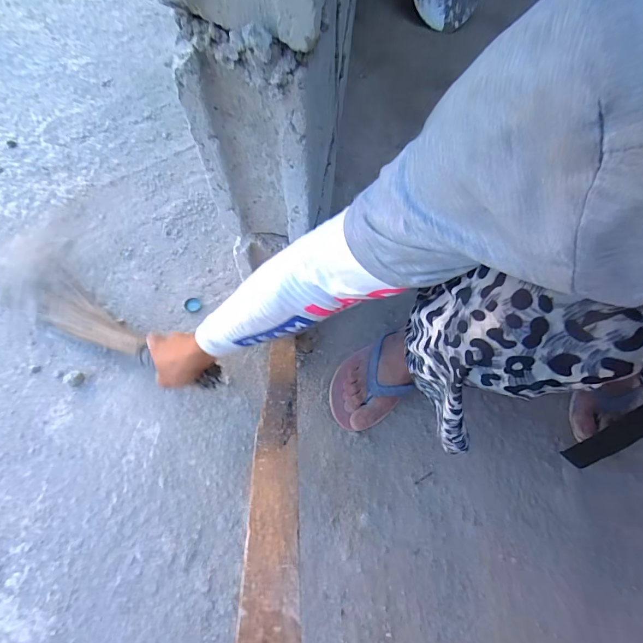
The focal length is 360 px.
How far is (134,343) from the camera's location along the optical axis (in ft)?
1.808

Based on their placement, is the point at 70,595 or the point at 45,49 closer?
the point at 70,595

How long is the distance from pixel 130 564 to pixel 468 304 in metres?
0.536

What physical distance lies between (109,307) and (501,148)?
26.53 inches

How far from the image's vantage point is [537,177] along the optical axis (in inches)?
5.09

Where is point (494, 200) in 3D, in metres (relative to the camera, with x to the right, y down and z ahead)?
(0.072, -0.050, 0.145)

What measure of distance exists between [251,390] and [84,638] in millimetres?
337

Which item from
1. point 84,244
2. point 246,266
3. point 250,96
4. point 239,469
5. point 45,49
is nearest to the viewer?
point 250,96

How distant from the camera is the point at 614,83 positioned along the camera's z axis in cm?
10.2

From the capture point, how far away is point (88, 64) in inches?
39.32

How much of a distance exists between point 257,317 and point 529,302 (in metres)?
0.256

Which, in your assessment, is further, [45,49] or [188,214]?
[45,49]

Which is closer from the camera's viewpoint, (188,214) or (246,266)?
(246,266)

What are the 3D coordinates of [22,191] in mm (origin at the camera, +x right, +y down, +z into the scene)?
(-608, -269, 776)

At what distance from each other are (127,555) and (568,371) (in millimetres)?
557

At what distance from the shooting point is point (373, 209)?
0.769 ft

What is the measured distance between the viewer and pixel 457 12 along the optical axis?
112.3 centimetres

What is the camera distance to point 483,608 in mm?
471

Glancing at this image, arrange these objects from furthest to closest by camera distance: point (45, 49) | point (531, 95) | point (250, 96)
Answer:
point (45, 49) > point (250, 96) > point (531, 95)

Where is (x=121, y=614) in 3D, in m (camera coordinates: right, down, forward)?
(-0.237, 0.352, 0.466)

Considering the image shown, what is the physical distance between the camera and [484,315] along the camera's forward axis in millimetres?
189

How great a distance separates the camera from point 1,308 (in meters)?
0.646

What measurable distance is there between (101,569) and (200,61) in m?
0.576
